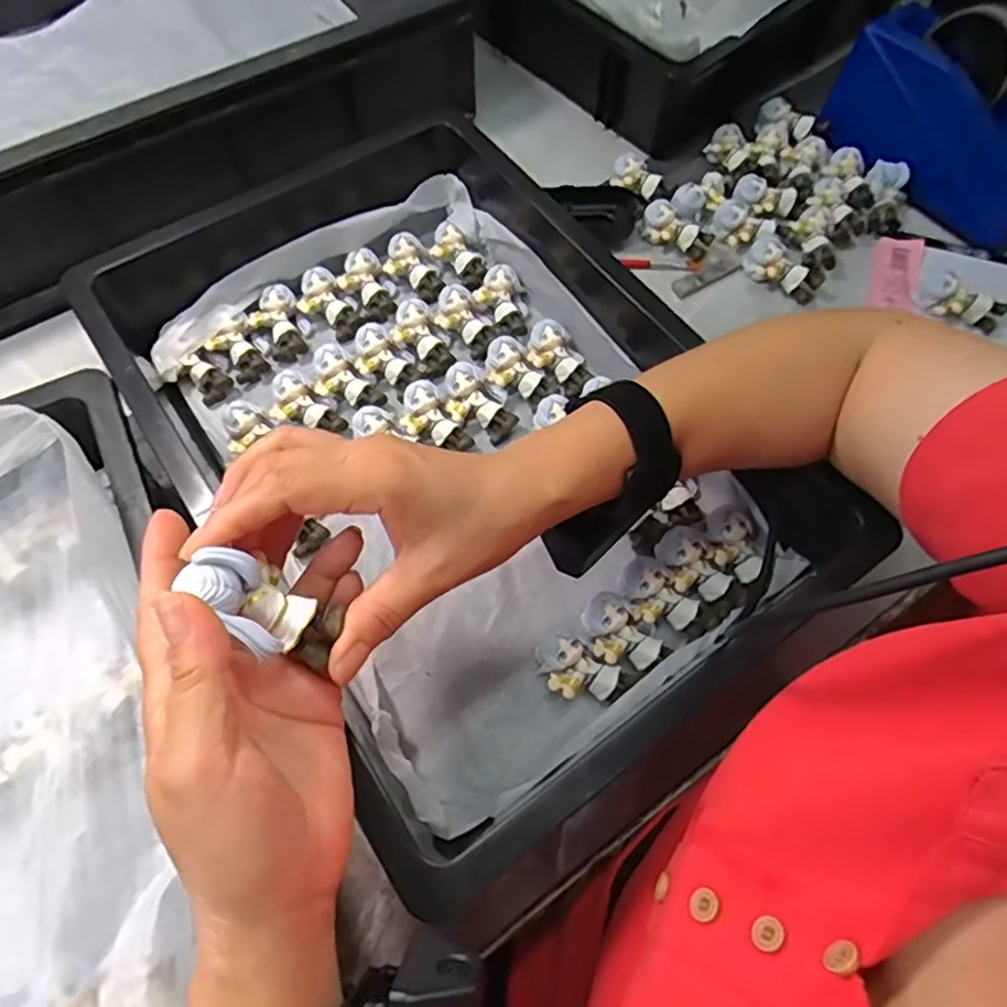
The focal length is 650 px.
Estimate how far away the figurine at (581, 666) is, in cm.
39.7
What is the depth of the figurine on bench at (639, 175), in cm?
57.9
